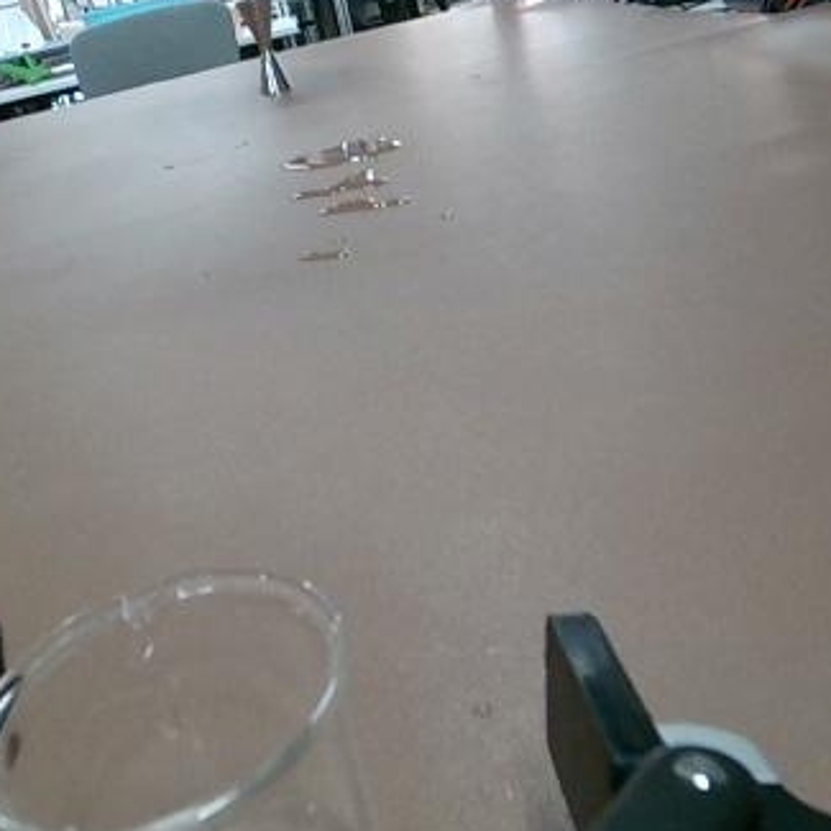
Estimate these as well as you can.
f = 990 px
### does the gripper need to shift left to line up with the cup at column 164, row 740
Yes

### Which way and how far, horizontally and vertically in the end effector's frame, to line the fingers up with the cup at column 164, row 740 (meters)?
left 0.024 and down 0.035

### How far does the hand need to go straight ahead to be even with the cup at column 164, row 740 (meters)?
0.025

